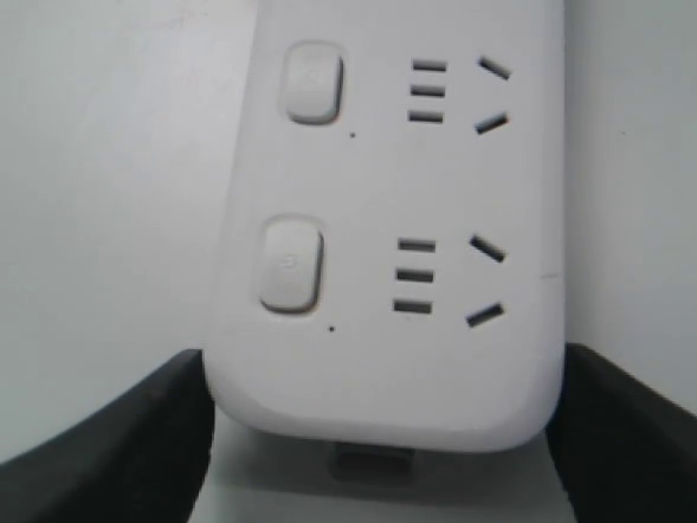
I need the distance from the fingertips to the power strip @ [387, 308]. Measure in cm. Roughly 2.7cm
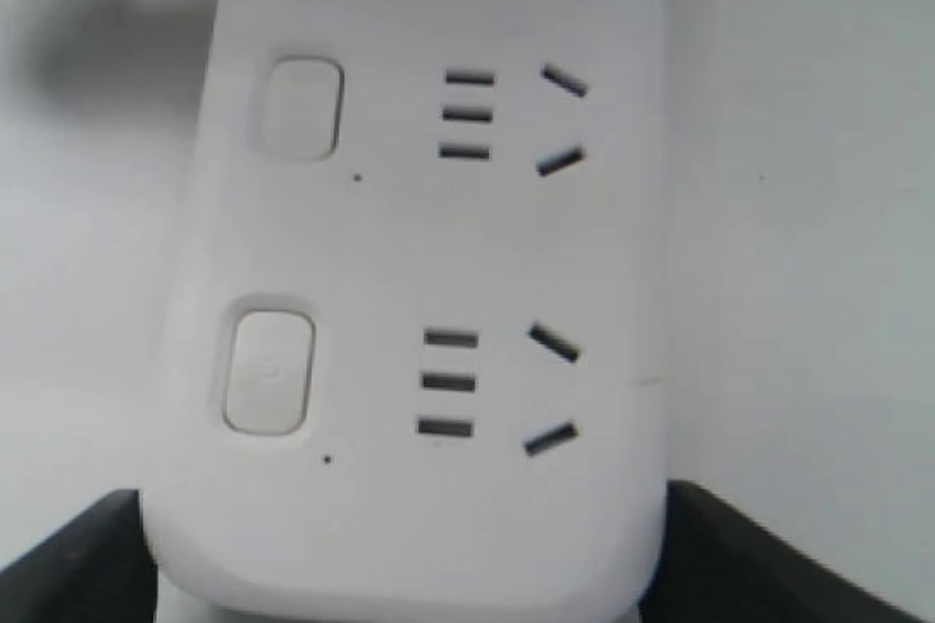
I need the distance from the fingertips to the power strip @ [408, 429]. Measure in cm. Roughly 2.7cm
